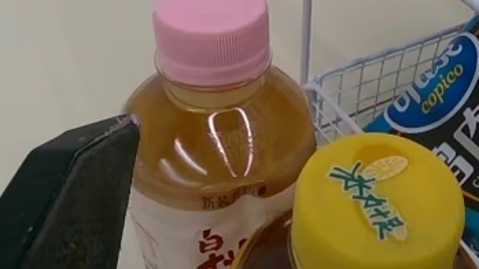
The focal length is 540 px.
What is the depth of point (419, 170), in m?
0.10
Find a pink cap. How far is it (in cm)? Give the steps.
Location: (212, 21)
Edges: (156, 37), (268, 27)
Apparent size = sqrt((268 - 156)^2 + (37 - 27)^2) = 112 px
True size: about 2.8 cm
Distance from the camera = focal length * true size / apparent size = 540 * 2.8 / 112 = 13.5 cm
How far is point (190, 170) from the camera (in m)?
0.14
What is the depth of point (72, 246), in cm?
6.8
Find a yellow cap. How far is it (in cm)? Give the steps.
Location: (379, 202)
Edges: (294, 212), (459, 239)
Apparent size = sqrt((459 - 294)^2 + (239 - 212)^2) = 167 px
True size: about 2.7 cm
Distance from the camera = focal length * true size / apparent size = 540 * 2.7 / 167 = 8.7 cm
